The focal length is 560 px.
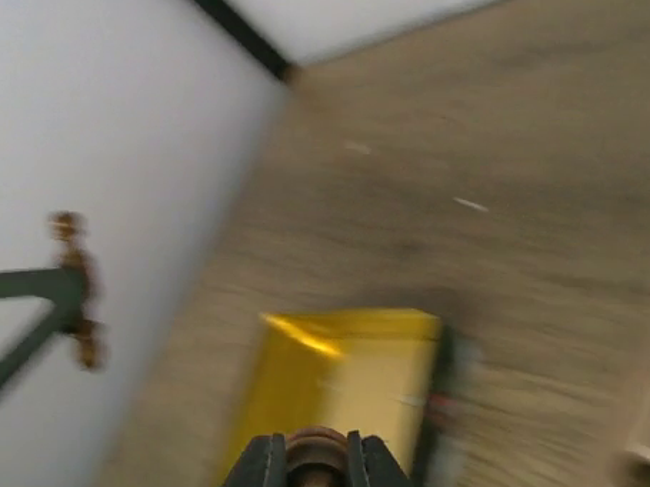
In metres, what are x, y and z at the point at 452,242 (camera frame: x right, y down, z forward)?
(0.100, -0.001, 0.445)

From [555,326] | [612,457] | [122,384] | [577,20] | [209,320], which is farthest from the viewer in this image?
[122,384]

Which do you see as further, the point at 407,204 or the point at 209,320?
the point at 209,320

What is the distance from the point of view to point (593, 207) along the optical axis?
14.84 inches

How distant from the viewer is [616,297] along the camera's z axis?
33.6 centimetres

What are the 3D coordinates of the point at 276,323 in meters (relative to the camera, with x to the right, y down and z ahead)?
(-0.041, 0.067, 0.466)

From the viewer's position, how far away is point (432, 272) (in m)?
0.443

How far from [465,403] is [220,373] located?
28.3cm

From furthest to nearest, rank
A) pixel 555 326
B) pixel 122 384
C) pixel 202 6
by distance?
pixel 202 6 > pixel 122 384 > pixel 555 326

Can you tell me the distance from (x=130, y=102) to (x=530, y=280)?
1.843ft

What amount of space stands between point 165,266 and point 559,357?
0.557 meters

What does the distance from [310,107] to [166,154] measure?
0.207 meters

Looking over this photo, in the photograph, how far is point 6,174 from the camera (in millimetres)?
630

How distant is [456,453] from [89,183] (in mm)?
551

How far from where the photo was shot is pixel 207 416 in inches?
21.37

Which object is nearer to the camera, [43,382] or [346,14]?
[43,382]

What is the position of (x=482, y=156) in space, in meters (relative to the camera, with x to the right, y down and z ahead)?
(0.130, -0.072, 0.471)

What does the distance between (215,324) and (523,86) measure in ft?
1.283

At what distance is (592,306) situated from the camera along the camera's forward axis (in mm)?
342

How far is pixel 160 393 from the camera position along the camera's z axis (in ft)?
2.041

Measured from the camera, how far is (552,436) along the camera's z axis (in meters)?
0.318

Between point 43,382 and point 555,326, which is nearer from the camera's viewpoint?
point 555,326

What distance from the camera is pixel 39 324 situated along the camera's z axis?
0.206 metres
